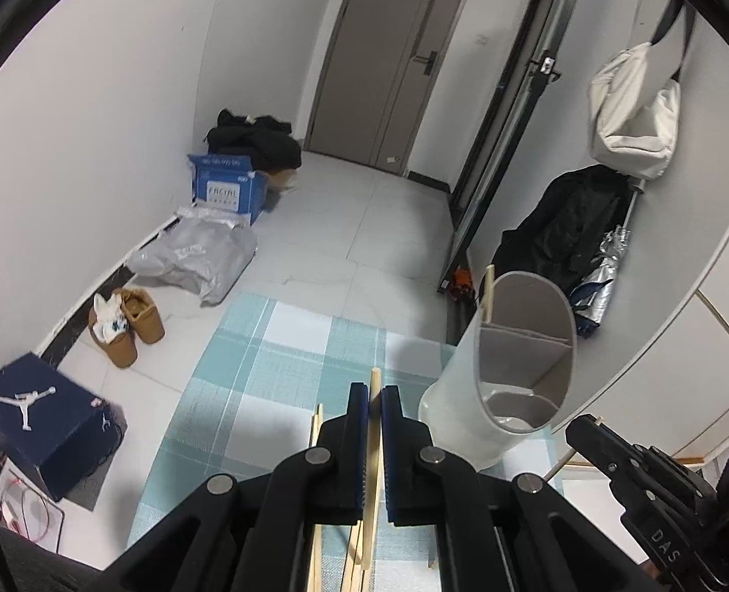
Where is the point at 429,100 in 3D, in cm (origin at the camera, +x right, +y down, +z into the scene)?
(47.0, -147.2, 198.3)

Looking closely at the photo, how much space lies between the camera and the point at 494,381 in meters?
0.27

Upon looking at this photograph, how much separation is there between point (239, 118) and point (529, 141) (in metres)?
1.16

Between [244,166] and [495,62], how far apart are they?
76.78 inches

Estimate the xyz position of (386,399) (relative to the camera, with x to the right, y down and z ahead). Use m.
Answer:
(0.008, 0.037, 0.107)

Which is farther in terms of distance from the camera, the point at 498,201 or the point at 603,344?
the point at 498,201

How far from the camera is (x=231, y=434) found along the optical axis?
250 millimetres

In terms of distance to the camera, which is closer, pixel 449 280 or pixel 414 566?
pixel 414 566

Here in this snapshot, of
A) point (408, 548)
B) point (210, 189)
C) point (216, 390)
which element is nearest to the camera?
point (408, 548)

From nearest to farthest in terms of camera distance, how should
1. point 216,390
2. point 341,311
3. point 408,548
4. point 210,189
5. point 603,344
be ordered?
point 408,548 < point 216,390 < point 603,344 < point 341,311 < point 210,189

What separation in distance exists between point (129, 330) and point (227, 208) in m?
0.72

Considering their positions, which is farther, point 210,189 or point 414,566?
point 210,189

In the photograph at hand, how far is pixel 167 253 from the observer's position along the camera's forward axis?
0.80m

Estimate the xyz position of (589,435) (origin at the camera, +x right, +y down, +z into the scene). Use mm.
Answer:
(123, 74, 126)

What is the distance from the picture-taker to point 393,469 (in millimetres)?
70

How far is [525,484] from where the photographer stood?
58 millimetres

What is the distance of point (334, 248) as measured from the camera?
4.322 ft

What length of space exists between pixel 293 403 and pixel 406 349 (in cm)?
15.9

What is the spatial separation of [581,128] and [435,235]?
3.552ft

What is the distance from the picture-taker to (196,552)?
37mm

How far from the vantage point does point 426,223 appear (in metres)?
1.79

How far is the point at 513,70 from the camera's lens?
1475 millimetres

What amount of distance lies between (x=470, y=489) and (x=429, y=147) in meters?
2.52
